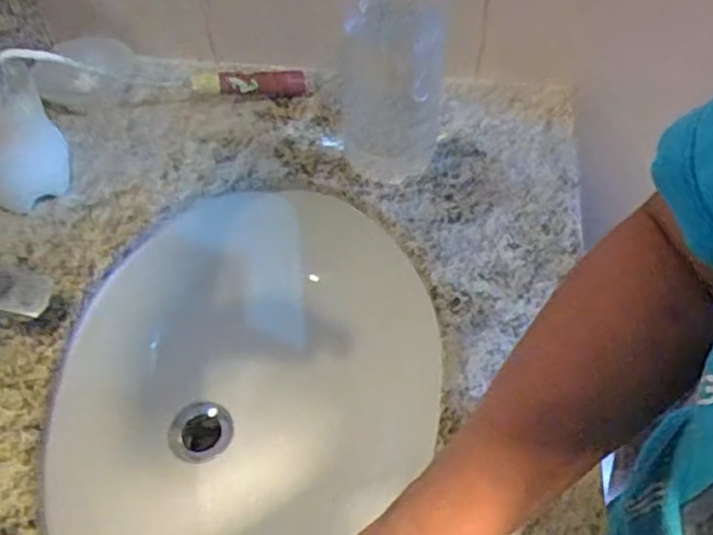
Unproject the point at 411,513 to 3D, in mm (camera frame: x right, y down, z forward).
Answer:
(21, 93, 258)

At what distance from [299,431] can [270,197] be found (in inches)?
9.42

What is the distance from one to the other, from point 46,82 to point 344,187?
329mm

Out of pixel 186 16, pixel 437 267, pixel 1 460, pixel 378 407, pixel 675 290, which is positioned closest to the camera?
pixel 675 290

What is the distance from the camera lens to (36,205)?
66.3 cm

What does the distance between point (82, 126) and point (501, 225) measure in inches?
17.49

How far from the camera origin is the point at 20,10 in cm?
72.4

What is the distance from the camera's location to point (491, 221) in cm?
65.1

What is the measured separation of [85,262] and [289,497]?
0.961 ft

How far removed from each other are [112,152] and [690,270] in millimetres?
570

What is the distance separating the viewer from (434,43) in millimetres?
557

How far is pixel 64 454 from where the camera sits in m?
0.679

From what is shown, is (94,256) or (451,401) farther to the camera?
(94,256)

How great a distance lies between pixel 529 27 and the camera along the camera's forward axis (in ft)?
2.461

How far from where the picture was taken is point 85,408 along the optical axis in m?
0.690

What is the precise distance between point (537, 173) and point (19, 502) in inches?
21.13

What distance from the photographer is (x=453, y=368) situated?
561 mm

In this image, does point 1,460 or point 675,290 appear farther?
point 1,460

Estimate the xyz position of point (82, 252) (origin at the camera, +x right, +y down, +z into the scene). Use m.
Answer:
(-0.251, -0.014, 0.638)

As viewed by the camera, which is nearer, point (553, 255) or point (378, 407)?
point (553, 255)

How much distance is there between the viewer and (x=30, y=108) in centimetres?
63.6

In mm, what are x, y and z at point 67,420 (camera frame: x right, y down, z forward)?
(-281, 149, 681)

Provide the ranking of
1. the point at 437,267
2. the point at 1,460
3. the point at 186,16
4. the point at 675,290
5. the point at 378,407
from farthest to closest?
1. the point at 186,16
2. the point at 378,407
3. the point at 437,267
4. the point at 1,460
5. the point at 675,290
